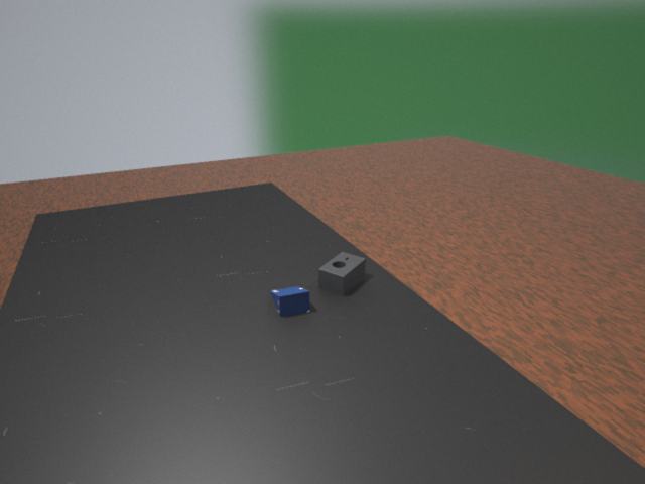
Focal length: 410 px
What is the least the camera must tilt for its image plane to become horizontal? 65°.
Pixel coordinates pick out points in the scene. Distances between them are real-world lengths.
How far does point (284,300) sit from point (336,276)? 9 centimeters.
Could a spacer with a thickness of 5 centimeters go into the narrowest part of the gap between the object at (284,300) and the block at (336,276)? Nope.
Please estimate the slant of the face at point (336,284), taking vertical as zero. 0°.
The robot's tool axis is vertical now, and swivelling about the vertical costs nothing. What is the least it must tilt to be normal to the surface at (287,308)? 90°.
